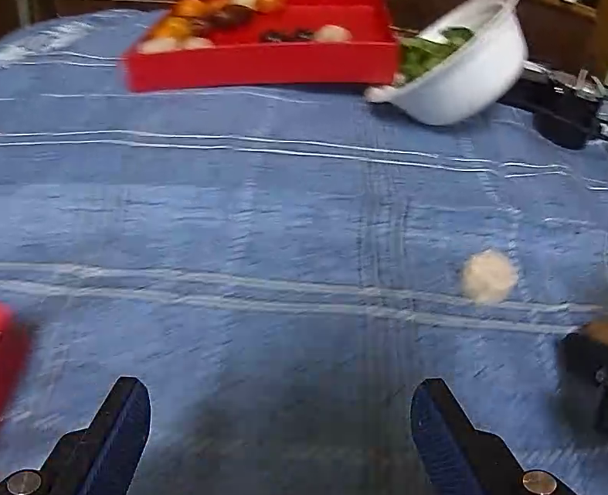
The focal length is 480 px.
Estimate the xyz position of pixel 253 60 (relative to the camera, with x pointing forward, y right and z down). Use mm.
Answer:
(366, -40, -153)

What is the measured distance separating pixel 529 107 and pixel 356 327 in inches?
11.97

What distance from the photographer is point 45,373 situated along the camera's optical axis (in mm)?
175

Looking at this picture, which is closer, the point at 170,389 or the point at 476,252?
the point at 170,389

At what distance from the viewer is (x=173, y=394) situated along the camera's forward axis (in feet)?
0.576

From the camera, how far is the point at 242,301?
21.5cm

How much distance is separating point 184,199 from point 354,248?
100 mm

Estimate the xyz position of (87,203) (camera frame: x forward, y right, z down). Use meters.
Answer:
(0.257, -0.126, -0.026)

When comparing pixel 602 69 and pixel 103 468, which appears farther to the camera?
pixel 602 69

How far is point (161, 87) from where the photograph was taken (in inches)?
14.84

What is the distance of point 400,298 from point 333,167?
114mm

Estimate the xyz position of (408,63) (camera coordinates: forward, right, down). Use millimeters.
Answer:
(359, 86, -149)

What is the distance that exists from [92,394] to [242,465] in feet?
0.222

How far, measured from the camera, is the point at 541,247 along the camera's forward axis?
257 mm

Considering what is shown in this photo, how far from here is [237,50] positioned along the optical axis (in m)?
0.360

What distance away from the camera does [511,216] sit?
27.6 centimetres

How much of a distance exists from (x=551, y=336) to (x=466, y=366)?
0.055 metres

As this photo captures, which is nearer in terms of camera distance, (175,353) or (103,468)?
(103,468)

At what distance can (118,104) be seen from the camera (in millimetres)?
358

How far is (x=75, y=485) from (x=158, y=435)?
0.099 metres

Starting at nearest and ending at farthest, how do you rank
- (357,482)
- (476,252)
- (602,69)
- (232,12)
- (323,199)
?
(357,482) < (476,252) < (323,199) < (232,12) < (602,69)

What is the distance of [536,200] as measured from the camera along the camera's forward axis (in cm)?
29.6

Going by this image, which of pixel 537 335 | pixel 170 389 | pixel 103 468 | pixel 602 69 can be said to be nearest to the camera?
pixel 103 468
